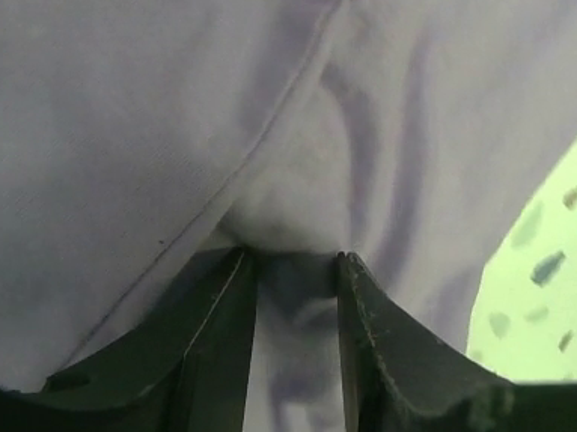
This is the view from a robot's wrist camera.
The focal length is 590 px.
Question: How much distance separates the camera from the point at (193, 219)?
Answer: Its depth is about 13.7 centimetres.

Question: Work out which of the point at (192, 35) and the point at (421, 300) is closer to the camera.
Answer: the point at (192, 35)

Question: The point at (518, 100) nearer to the lens than the point at (500, 312)? Return a boolean.
Answer: True

